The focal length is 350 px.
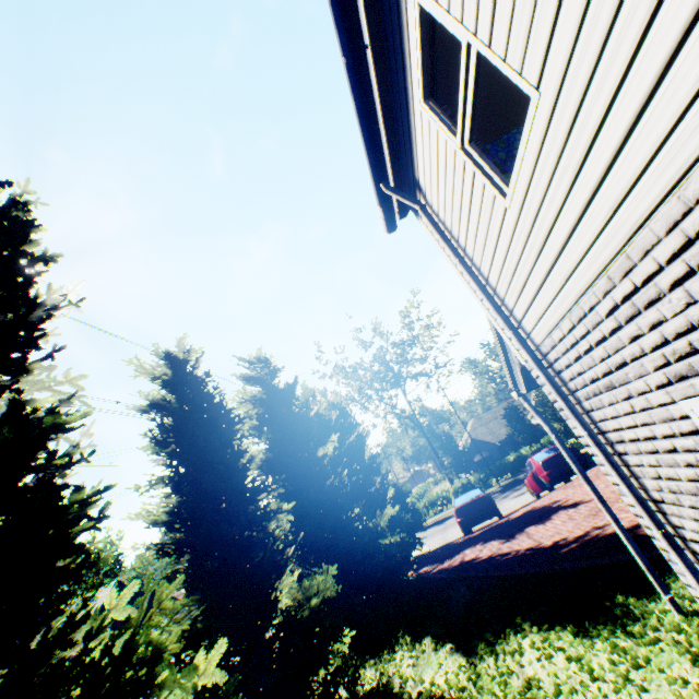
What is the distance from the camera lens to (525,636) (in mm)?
5723

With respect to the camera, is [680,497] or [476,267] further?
[476,267]

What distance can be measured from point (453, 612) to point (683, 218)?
28.3 feet

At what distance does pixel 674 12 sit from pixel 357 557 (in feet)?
41.3

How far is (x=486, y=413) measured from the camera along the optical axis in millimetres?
52562

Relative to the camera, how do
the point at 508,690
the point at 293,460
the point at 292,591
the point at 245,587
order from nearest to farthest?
1. the point at 508,690
2. the point at 245,587
3. the point at 292,591
4. the point at 293,460

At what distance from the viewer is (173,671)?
8.84 feet

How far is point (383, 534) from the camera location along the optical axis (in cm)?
1211

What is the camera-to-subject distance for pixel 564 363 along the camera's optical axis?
11.7ft

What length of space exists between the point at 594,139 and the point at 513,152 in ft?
13.5

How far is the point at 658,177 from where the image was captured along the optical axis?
5.59 ft

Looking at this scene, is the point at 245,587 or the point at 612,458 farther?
the point at 245,587

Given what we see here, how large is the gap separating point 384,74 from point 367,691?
1041 centimetres

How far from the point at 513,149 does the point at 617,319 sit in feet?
13.6

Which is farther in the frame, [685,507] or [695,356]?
[685,507]

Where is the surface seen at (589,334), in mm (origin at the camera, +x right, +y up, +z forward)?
(1994, 123, 2906)

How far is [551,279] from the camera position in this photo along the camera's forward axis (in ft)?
9.87

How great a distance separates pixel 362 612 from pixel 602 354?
10.4 meters

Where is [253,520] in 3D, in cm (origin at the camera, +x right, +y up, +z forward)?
(-214, -382, 781)

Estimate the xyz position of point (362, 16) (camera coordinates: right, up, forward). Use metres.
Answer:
(0.12, 3.25, 3.42)

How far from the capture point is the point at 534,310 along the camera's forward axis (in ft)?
11.7

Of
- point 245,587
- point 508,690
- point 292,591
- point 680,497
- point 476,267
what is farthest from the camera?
point 292,591

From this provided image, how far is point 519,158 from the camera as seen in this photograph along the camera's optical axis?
257cm
